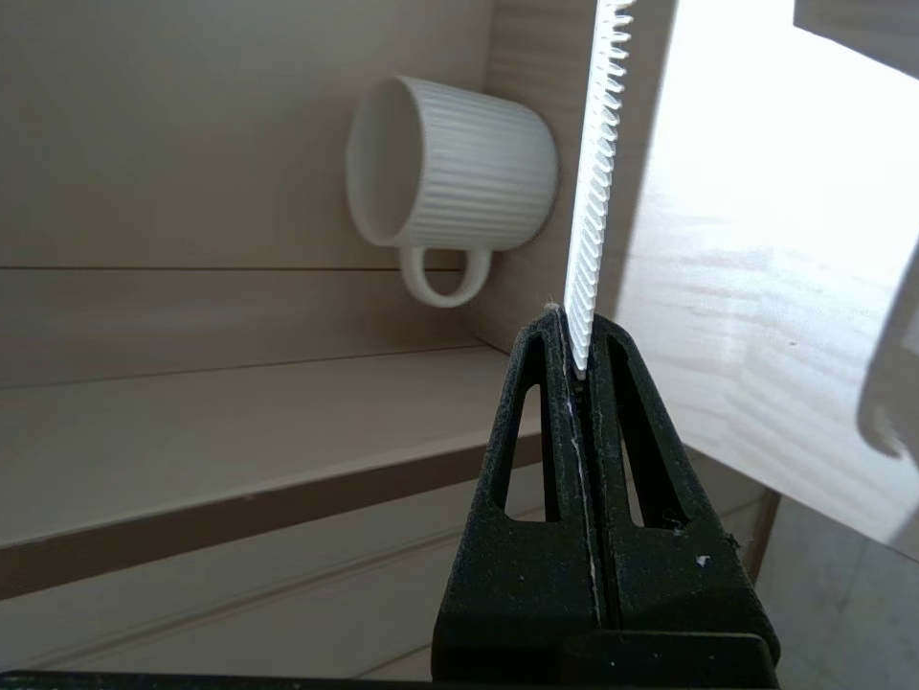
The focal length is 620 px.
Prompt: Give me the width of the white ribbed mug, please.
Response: Close to 12.4 cm.

